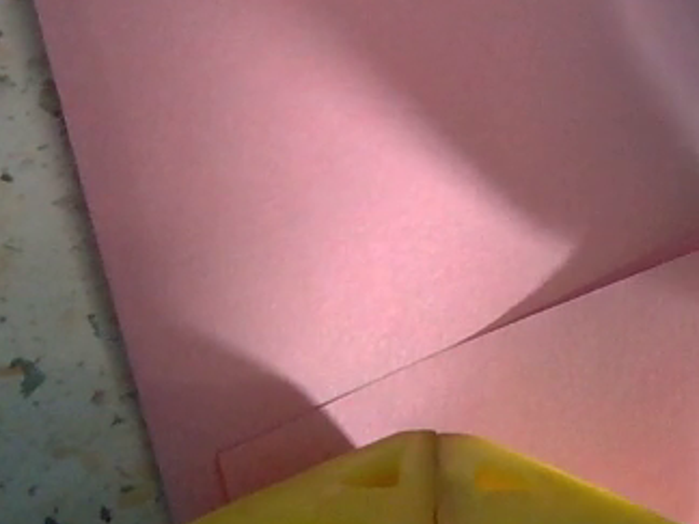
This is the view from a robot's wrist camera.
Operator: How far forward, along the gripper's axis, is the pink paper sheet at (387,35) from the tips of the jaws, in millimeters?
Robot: 35
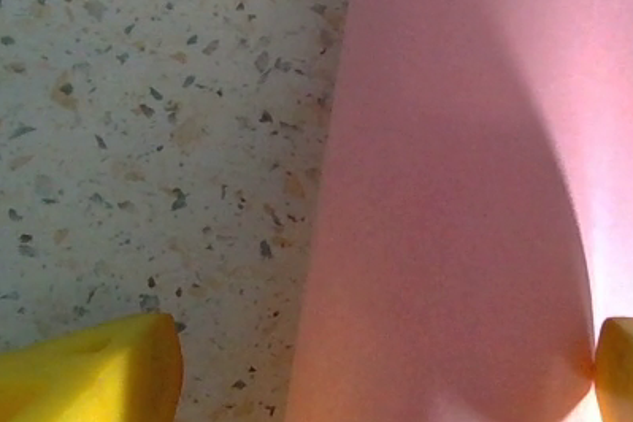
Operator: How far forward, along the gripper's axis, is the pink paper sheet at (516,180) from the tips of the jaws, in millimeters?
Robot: 17
